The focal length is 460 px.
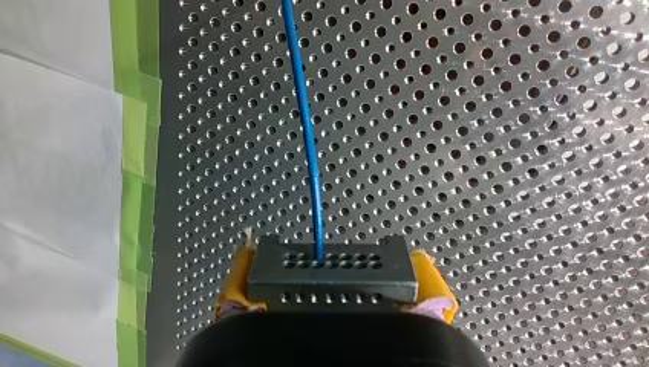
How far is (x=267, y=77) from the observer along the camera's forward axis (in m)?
0.396

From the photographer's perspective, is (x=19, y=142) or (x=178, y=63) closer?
(x=178, y=63)

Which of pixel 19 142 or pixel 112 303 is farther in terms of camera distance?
pixel 112 303

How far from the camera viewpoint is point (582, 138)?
1.126ft

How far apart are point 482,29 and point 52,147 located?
0.456 meters

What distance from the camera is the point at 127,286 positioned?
22.04 inches

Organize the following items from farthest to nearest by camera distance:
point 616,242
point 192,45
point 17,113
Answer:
point 17,113 > point 192,45 > point 616,242

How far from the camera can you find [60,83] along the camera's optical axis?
1.530 ft

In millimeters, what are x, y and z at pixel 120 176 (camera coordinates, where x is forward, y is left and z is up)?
(491, 219, 21)

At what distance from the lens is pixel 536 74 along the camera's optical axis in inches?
13.18

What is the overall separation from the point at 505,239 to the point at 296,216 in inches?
7.50

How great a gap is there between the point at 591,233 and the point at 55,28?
0.511 meters

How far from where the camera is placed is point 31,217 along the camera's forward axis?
22.77 inches

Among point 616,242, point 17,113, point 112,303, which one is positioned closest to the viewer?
point 616,242

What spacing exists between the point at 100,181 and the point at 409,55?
35.7cm

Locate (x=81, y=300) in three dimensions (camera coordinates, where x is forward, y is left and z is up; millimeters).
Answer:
(602, 318, -135)

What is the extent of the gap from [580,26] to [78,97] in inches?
17.68

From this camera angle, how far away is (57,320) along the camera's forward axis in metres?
0.639

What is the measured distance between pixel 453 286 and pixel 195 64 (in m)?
0.310

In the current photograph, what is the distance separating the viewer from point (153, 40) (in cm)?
41.3

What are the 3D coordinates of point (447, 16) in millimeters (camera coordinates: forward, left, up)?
(336, -88, 131)

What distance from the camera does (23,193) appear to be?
563 mm
